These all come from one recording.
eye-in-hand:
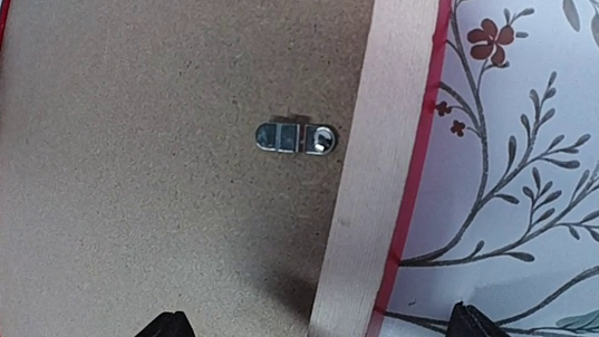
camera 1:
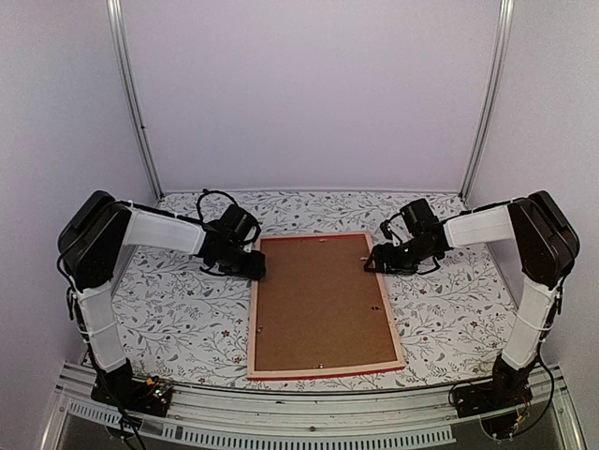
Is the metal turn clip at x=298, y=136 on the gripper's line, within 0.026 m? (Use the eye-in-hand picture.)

no

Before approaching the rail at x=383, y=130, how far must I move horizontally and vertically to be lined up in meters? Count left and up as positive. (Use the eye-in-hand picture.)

[-0.016, 0.050]

